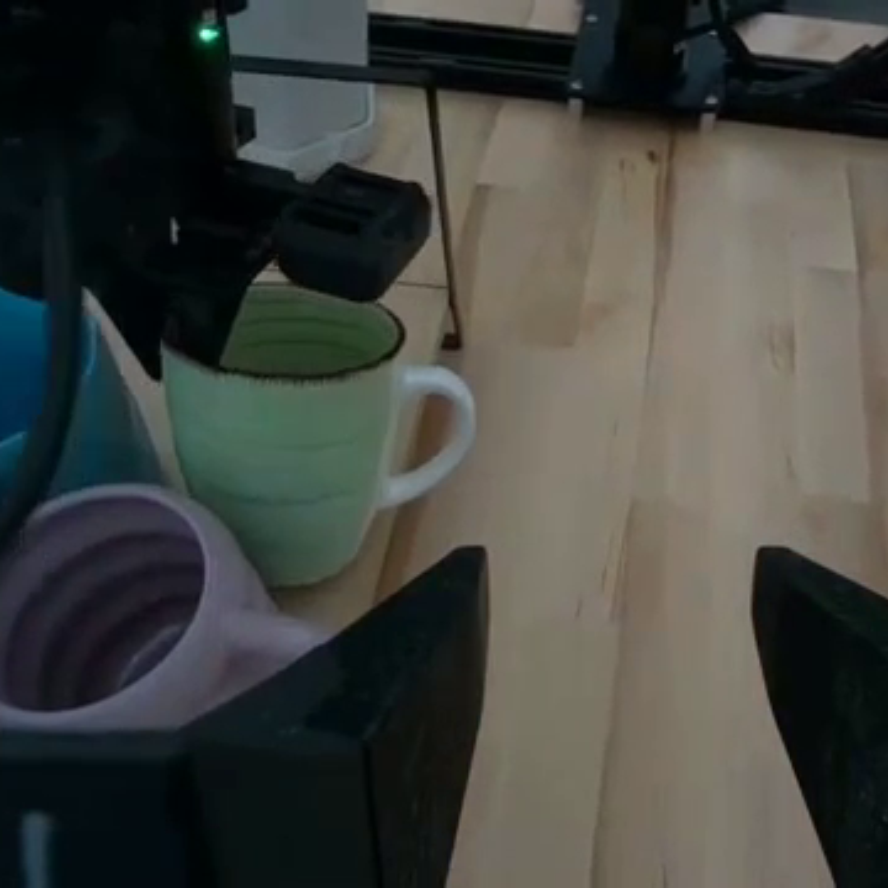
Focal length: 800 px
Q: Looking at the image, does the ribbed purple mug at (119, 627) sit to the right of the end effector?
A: no
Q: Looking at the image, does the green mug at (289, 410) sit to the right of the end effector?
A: no
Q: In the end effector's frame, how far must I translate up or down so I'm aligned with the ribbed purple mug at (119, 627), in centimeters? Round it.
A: 10 down
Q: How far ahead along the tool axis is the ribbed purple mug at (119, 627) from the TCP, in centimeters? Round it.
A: 15
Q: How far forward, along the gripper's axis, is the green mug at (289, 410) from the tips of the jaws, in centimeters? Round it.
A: 17
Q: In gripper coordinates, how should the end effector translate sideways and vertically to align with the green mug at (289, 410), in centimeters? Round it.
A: 11 left; 3 down
